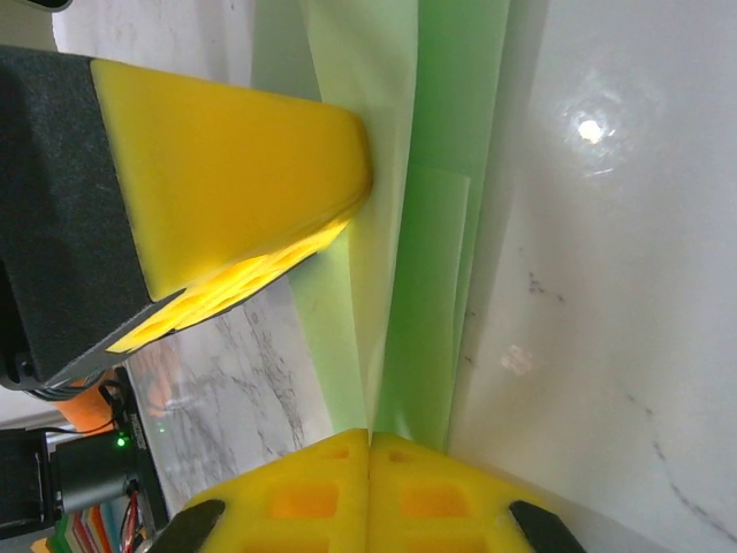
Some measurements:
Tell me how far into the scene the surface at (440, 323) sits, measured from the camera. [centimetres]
It's roughly 8.2 centimetres from the lens.
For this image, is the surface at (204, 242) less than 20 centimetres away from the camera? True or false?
true
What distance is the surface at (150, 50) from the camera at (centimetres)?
Roughly 24.2 centimetres.
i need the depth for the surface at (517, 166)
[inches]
About 2.6 inches from the camera.
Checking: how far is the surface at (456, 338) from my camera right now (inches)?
3.1 inches or so.
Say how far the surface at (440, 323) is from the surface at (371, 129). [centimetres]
The distance is about 3.7 centimetres.
